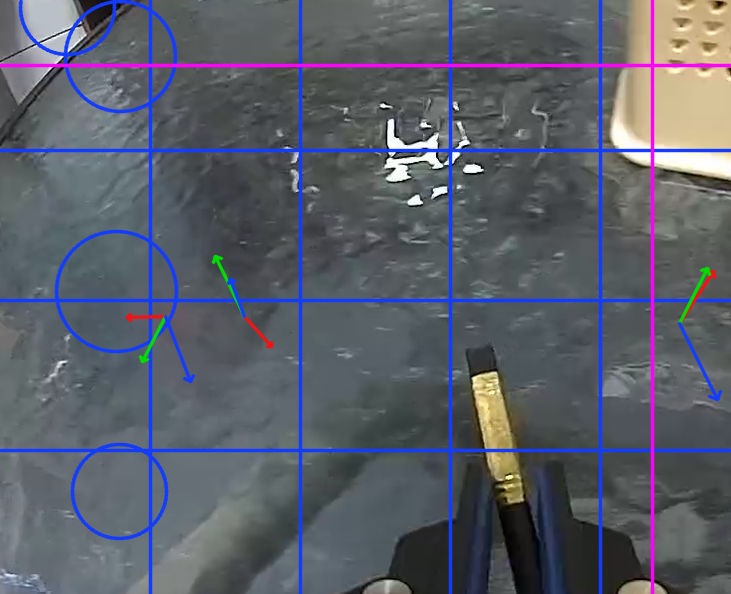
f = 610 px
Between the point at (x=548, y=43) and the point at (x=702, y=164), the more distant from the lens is the point at (x=548, y=43).
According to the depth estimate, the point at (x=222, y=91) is 26.9 cm from the camera.
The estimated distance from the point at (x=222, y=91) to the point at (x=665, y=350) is 22.2 cm.
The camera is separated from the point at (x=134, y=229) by 21.9 cm.
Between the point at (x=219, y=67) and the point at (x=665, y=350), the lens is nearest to the point at (x=665, y=350).
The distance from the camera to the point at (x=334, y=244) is 18.9 cm.
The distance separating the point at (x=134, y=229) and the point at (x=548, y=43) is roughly 18.7 cm.
